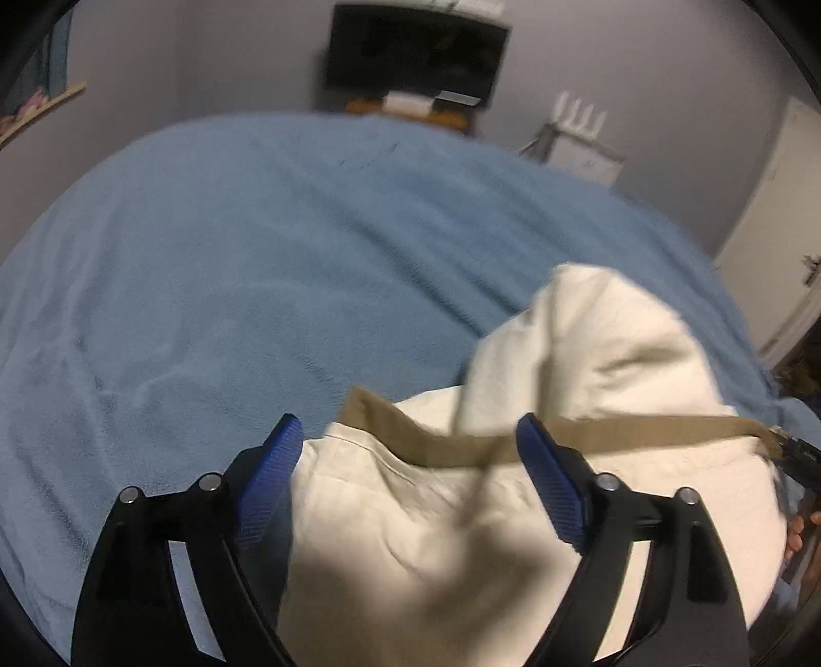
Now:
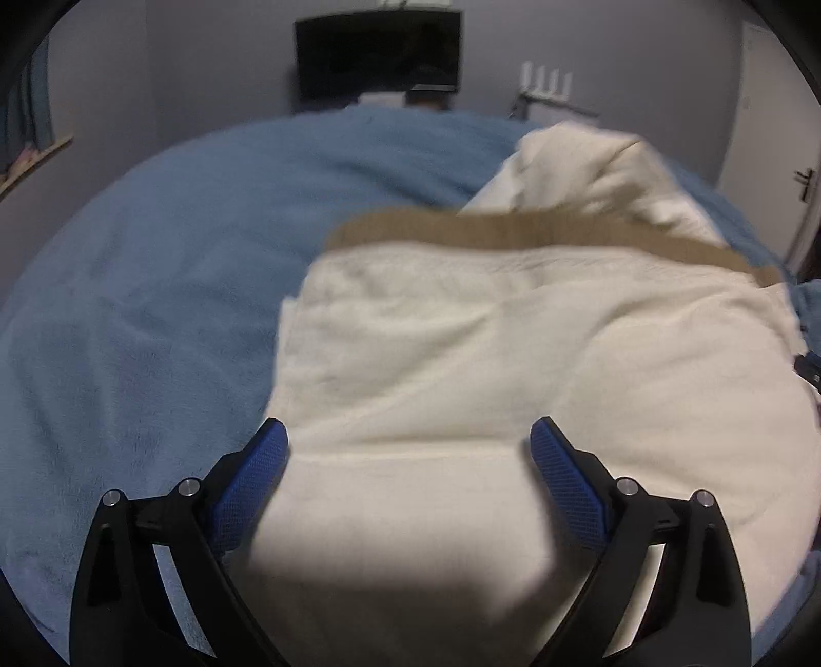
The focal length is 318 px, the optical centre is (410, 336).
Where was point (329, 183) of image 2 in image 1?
[319, 259]
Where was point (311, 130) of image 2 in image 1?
[316, 148]
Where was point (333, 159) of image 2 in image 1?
[330, 211]
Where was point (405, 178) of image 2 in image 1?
[407, 266]
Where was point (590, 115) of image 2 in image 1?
[617, 160]
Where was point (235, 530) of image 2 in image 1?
on the gripper
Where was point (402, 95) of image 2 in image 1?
[428, 104]
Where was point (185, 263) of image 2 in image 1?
[151, 358]
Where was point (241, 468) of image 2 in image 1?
on the gripper
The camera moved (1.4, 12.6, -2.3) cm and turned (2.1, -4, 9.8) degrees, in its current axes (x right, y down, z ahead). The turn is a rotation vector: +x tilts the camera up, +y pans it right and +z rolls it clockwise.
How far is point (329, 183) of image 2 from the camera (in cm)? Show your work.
Match in image 1: (319, 259)
Lens distortion: too large to triangulate
Depth ≈ 32.7 cm
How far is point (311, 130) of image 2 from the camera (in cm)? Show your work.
Match in image 1: (316, 148)
Lens distortion: too large to triangulate
Depth ≈ 49.9 cm
